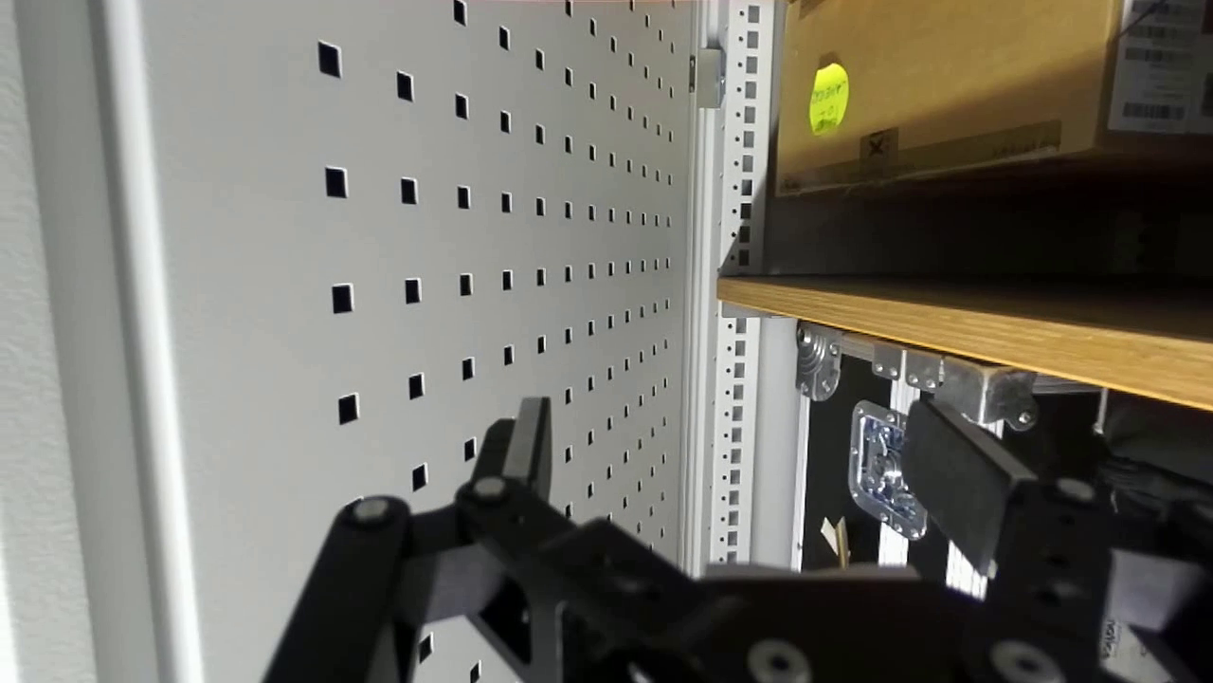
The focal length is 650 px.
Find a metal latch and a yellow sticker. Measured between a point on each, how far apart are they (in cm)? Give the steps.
Metal latch: at (880, 465), depth ≈ 58.1 cm
Yellow sticker: at (829, 101), depth ≈ 59.0 cm
Difference across the image ≈ 33.2 cm
Depth difference = 59.0 − 58.1 = 0.9 cm
Distance = √(difference across the image² + depth difference²) = √(33.2² + 0.9²) = 33.2 cm
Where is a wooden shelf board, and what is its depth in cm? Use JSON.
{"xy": [949, 312], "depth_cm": 35.9}
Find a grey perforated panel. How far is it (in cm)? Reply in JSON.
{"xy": [474, 238], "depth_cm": 29.2}
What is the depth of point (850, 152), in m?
0.562
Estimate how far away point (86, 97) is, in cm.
14.6
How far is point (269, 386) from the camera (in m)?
0.190
